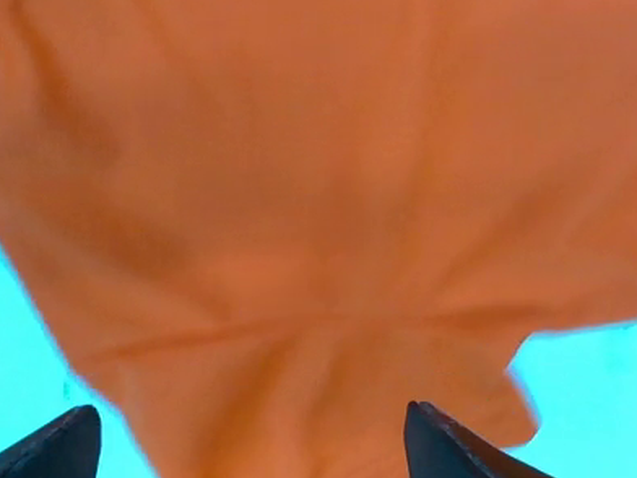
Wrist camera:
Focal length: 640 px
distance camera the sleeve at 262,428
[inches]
Depth: 10.6 inches.
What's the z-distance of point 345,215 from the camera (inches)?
About 9.5 inches.
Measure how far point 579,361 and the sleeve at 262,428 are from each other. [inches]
That's roughly 5.4 inches.
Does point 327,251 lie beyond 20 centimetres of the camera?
yes
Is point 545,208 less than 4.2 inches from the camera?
no
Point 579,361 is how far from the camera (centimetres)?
26.3 centimetres or so.
